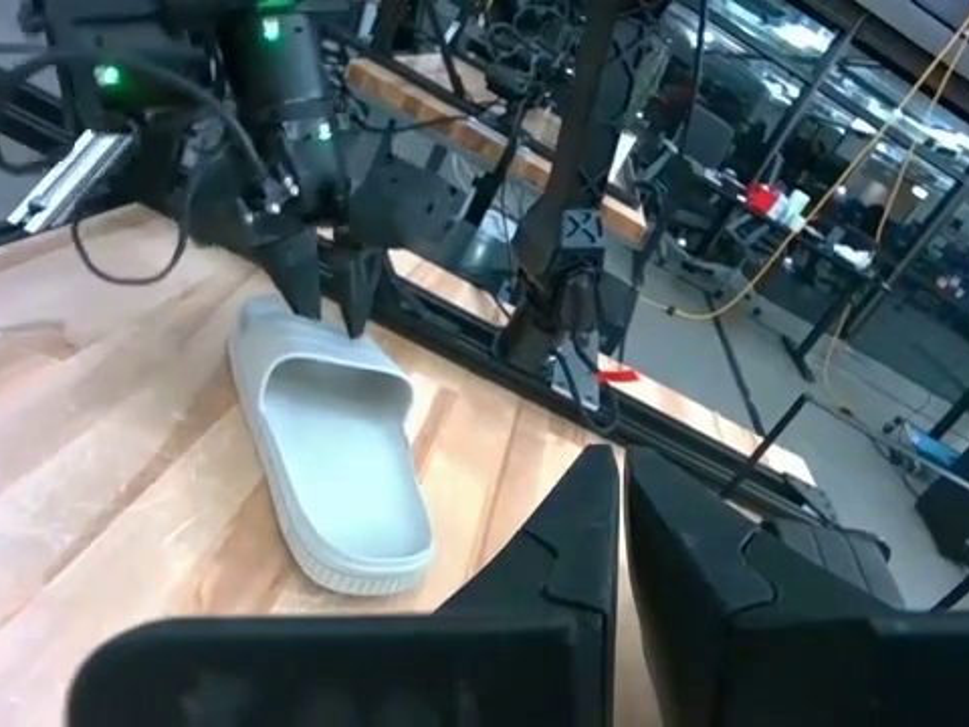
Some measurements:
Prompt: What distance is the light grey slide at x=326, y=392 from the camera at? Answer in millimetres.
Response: roughly 420 mm

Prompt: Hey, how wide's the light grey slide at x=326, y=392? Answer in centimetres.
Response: roughly 9.7 cm

